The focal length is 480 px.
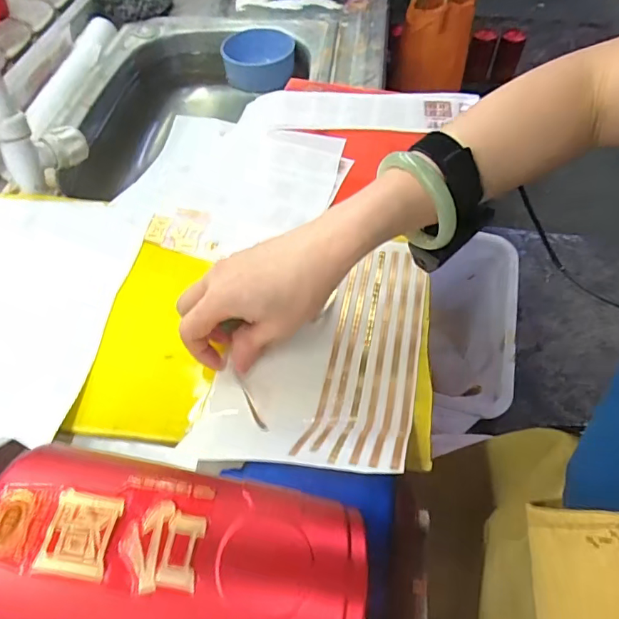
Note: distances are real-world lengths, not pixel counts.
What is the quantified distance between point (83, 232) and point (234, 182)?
6.58 inches

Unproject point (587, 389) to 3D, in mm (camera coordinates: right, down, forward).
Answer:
(593, 171, 1018)

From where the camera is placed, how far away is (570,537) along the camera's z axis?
190 millimetres

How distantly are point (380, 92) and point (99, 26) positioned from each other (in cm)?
47.8

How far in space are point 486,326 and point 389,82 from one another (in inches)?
24.41

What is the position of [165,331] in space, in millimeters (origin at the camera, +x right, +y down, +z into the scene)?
(-123, 19, 413)

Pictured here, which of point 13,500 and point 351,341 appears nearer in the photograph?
point 13,500

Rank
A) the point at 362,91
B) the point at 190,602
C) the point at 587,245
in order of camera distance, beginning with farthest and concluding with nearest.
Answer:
the point at 587,245, the point at 362,91, the point at 190,602

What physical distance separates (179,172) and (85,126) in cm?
28.2

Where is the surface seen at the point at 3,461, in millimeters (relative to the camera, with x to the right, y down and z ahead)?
(-166, 83, 264)

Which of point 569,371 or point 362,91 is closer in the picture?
point 362,91

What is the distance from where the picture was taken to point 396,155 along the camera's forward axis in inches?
13.08

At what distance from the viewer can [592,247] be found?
4.272ft

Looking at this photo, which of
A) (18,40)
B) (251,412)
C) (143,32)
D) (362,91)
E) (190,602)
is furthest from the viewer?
(143,32)

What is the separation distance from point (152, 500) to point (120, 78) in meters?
0.711

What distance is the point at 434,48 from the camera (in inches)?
40.40

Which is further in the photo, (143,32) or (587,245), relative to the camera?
(587,245)

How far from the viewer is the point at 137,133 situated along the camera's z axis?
0.765m

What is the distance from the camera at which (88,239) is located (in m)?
0.506

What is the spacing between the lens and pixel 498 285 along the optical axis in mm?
1083

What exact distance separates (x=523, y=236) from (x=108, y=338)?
1195 millimetres

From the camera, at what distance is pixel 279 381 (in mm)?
382

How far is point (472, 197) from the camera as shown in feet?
1.103
